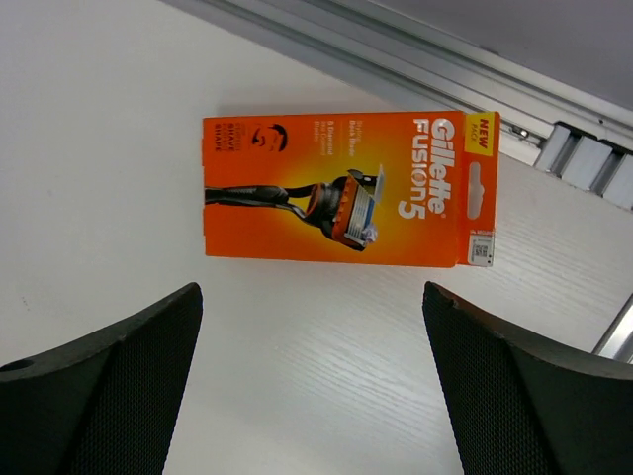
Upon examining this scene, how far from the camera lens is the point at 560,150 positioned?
0.254m

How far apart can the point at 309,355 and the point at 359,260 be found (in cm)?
9.3

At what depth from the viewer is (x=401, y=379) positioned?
0.287 metres

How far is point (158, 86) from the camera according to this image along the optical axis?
300 millimetres

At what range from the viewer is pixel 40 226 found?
33.6 cm

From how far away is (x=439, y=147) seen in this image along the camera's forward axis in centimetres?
24.1

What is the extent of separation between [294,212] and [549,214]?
17.1cm

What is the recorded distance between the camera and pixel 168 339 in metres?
0.115

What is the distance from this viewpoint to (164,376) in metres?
0.112

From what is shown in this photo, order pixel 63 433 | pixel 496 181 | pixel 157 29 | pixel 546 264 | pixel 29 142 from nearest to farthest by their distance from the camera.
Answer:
pixel 63 433
pixel 496 181
pixel 546 264
pixel 157 29
pixel 29 142

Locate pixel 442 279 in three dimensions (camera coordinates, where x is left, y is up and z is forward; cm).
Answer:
(-9.1, -2.9, 27.3)

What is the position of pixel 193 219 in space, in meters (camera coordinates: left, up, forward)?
(0.096, 0.015, 0.306)

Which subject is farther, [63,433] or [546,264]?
[546,264]

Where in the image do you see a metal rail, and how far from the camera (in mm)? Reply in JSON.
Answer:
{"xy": [415, 59], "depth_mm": 266}

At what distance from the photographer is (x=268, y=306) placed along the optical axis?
30.1 cm

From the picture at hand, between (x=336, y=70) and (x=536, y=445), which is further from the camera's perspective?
(x=336, y=70)

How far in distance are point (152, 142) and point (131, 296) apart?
12.9 centimetres

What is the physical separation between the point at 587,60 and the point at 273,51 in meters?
0.208
